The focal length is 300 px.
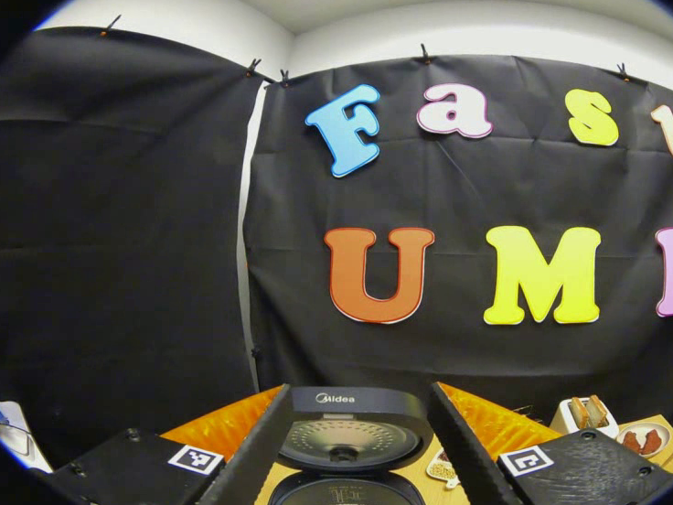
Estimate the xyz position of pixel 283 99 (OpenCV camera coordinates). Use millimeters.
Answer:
(-207, -618, 900)

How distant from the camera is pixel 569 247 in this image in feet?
1.753

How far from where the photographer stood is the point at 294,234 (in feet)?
2.832

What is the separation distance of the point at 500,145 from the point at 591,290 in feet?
1.567

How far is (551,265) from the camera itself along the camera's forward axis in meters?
0.550

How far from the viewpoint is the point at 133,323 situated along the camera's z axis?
0.571m

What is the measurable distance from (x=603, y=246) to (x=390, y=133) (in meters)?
0.675

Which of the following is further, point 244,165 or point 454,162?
point 244,165

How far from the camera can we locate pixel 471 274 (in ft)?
2.099

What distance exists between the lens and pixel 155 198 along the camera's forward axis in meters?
0.631

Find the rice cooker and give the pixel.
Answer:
(348, 498)

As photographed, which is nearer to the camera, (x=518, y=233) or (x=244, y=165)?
(x=518, y=233)

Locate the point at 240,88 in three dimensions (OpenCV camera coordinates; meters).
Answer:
(-0.339, -0.618, 0.793)

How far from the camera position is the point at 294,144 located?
2.897ft

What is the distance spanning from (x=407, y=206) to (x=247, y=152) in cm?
53.5

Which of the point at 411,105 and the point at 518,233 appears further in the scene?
the point at 411,105

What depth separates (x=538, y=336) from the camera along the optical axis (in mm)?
550

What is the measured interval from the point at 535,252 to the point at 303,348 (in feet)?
2.289
